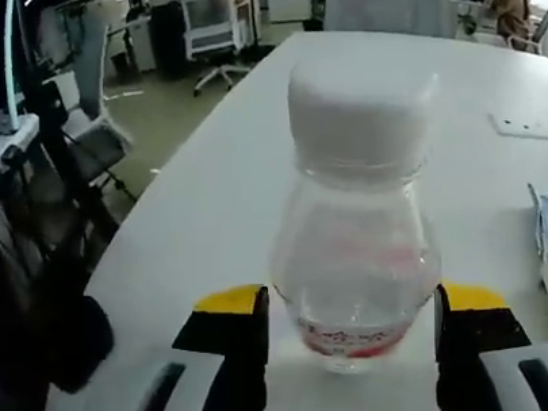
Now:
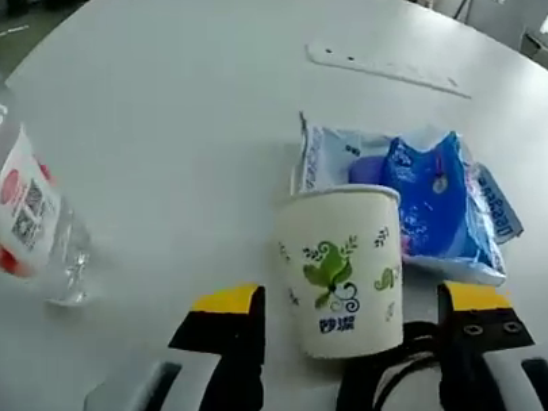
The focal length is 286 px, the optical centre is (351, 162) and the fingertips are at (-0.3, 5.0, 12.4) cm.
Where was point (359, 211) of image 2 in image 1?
out of view
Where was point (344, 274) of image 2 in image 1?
out of view
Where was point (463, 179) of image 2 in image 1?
out of view
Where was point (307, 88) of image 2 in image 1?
[505, 159]
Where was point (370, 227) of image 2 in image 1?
out of view
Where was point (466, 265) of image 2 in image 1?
out of view
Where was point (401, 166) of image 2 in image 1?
out of view
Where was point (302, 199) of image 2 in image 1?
out of view
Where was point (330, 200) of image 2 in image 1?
out of view
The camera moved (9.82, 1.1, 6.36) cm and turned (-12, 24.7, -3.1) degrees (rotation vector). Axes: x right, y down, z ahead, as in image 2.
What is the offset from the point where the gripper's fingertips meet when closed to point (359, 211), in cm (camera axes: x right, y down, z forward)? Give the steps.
Match in image 1: out of view, so can't triangulate
Estimated depth ≈ 13.4 cm
Right of the camera = (x − centre x) × depth / focal length = (359 − 351) × 13.4 / 286 = 0.4 cm
Down from the camera = (y − centre y) × depth / focal length = (211 − 162) × 13.4 / 286 = 2.3 cm
Offset = (right, down, depth) − fingertips = (0.4, 2.3, 13.4) − (-0.3, 5.0, 12.4) = (0.7, -2.7, 1.0) cm
If I closed now, would that point be between the fingertips? no
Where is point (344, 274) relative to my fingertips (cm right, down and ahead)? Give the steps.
Match in image 1: out of view, so can't triangulate
Estimated depth ≈ 12.1 cm
Right of the camera ≈ -0.3 cm
Down from the camera ≈ 5.0 cm
Offset = (right, down, depth) − fingertips = (-0.3, 5.0, 12.1) − (-0.3, 5.0, 12.4) = (0.0, 0.0, -0.3) cm
If I closed now, would that point be between the fingertips? yes
